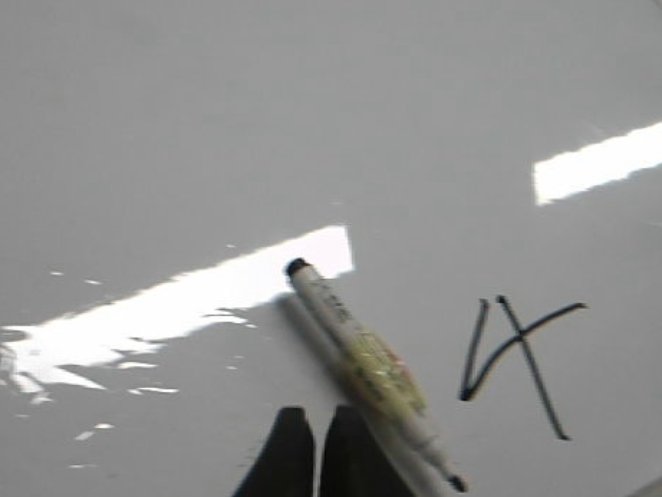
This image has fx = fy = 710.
Query: Please tell me the depth of the point at x=82, y=16 as seen from the camera. Measure in centimeters. Tell me briefly.
Result: Looks like 41.1 cm.
Query: Please tell me the depth of the point at x=353, y=178 as seen from the camera. Measure in centimeters. Tell me briefly.
Result: Looks like 41.4 cm.
Query: Please tell me the depth of the point at x=523, y=85 as seen from the camera. Measure in centimeters. Tell me briefly.
Result: Looks like 50.4 cm.
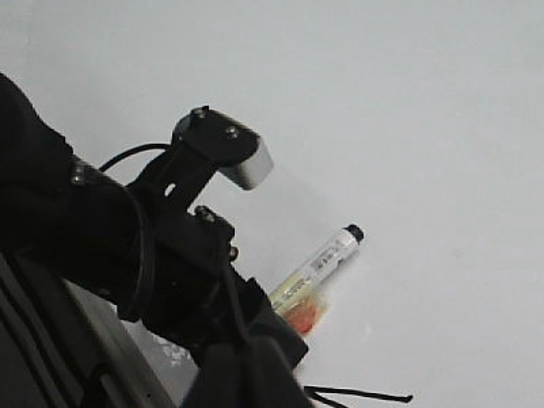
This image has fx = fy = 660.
Query: Please tell me the depth of the point at x=316, y=307 as seen from the camera. Measure in centimeters. Tell me briefly.
Result: Looks like 43.1 cm.
Query: Please tell me the depth of the point at x=410, y=302 as seen from the camera. Measure in centimeters. Tell me briefly.
Result: Looks like 41.3 cm.
Query: Please tell me the depth of the point at x=400, y=269 as seen from the camera. Measure in centimeters. Tell me briefly.
Result: Looks like 42.6 cm.
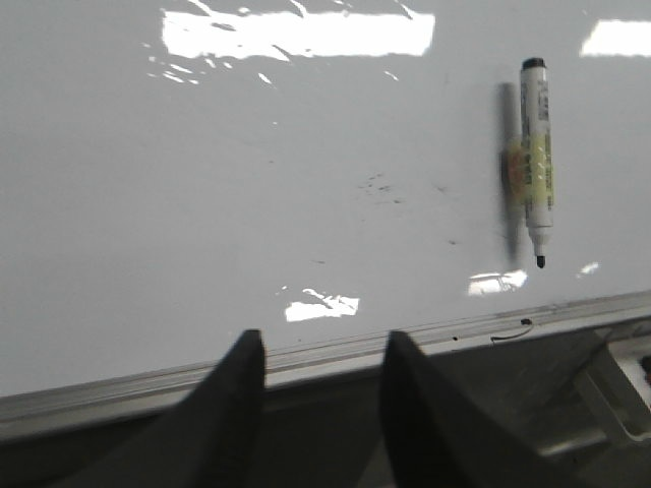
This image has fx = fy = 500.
Query: Please tell me the depth of the point at x=182, y=286 as seen from the camera. Measure in centimeters. Tell me briefly.
Result: Looks like 26.0 cm.
Query: Please tell me the depth of the point at x=544, y=75 as seen from the camera. Measure in centimeters. Tell me briefly.
Result: Looks like 31.2 cm.
Query: Please tell me the depth of the point at x=237, y=53 as seen from the camera. Measure in centimeters. Tell me briefly.
Result: Looks like 27.4 cm.
